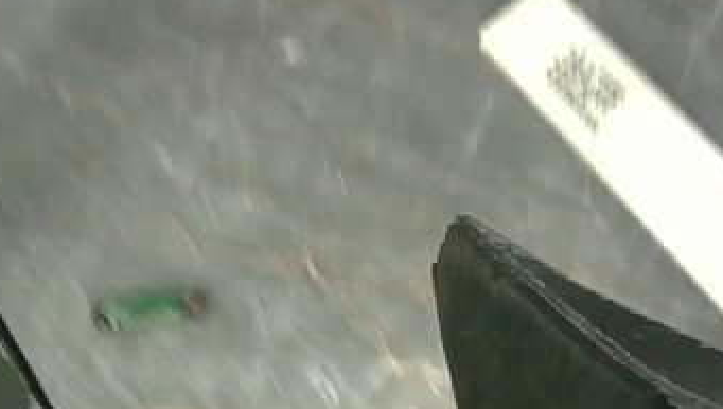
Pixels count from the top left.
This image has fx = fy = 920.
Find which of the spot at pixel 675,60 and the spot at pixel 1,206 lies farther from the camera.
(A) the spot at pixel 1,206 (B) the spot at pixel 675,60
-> A
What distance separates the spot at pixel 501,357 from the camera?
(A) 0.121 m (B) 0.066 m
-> A
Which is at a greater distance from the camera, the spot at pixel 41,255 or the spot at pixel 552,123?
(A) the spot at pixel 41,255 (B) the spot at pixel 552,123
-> A
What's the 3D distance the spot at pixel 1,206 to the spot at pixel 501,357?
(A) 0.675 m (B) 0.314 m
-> B
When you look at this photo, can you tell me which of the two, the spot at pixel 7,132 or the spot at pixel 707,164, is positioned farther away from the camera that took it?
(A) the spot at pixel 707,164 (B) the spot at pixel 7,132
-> B
